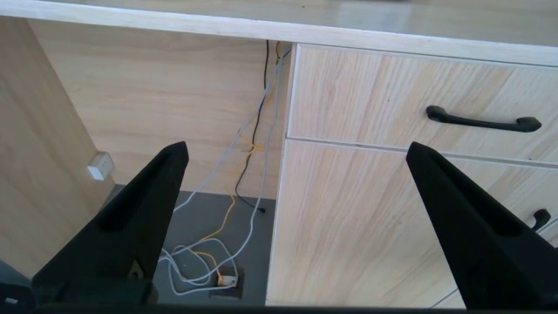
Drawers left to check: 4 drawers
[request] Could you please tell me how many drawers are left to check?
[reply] There are 4 drawers left to check.
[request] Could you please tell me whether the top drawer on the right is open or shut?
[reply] The top drawer is shut.
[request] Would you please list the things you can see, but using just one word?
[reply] Furniture
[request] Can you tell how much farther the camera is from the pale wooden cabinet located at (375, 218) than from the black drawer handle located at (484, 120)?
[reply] My estimate is 166 mm.
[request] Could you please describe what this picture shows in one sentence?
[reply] A black two-fingered gripper is in front of a pale wooden desk unit with drawers on the right and loose cables hanging down to a grey floor on the left.
